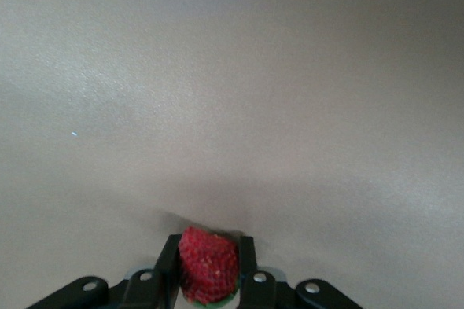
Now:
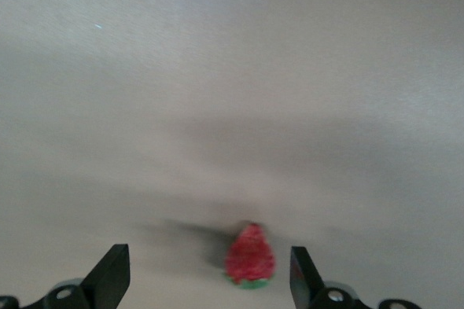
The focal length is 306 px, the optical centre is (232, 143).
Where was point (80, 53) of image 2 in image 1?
[51, 162]
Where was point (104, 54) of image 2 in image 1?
[78, 166]
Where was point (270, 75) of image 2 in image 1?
[259, 211]
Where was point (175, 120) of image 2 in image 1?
[146, 249]
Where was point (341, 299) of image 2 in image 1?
on the gripper
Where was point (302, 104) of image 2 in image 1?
[292, 247]
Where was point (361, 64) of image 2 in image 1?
[359, 210]
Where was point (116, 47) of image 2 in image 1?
[93, 161]
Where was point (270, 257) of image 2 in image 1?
moved
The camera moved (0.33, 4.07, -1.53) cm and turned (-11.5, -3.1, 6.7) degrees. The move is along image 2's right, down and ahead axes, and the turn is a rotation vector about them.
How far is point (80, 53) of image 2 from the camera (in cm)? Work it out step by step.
In image 1: (51, 162)
Lens distortion: small
Without the rotation = (51, 162) rotated by (11.5, 3.1, -6.7) degrees = (72, 120)
Parallax in y = 120 - 53 = 67 px
Pixels from centre = 120 - 143 = -23 px
Depth = (focal length · move down - pixels from centre · move ahead) / parallax = (306 · 4.07 - (-23) · (-1.53)) / 67 = (1245.42 - 35.19) / 67 = 1210.23 / 67 = 18.1 cm
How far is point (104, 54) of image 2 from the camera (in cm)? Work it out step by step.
In image 1: (78, 166)
Lens distortion: small
Without the rotation = (78, 166) rotated by (11.5, 3.1, -6.7) degrees = (98, 121)
Parallax in y = 121 - 54 = 67 px
Pixels from centre = 121 - 143 = -22 px
Depth = (focal length · move down - pixels from centre · move ahead) / parallax = (306 · 4.07 - (-22) · (-1.53)) / 67 = (1245.42 - 33.66) / 67 = 1211.76 / 67 = 18.1 cm
